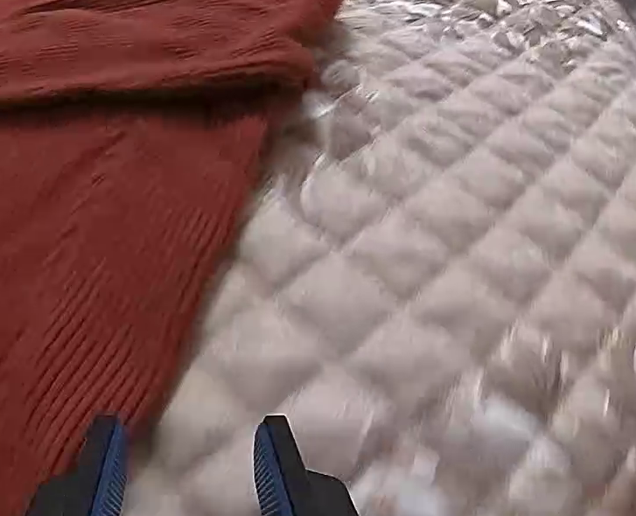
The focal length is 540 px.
**Question:** Camera-to-point at (x=625, y=383) range (inches)?
**Answer:** 6.3 inches

**Question:** Need to know if the point at (x=515, y=29) is further from the camera than the point at (x=499, y=459). Return a boolean.
**Answer:** true

**Question:** Between the point at (x=582, y=319) and the point at (x=443, y=428), which is further from where the shot was taken?
**Answer:** the point at (x=582, y=319)

**Question:** Find the depth of the point at (x=634, y=411). Answer in inches.
**Answer:** 6.0 inches

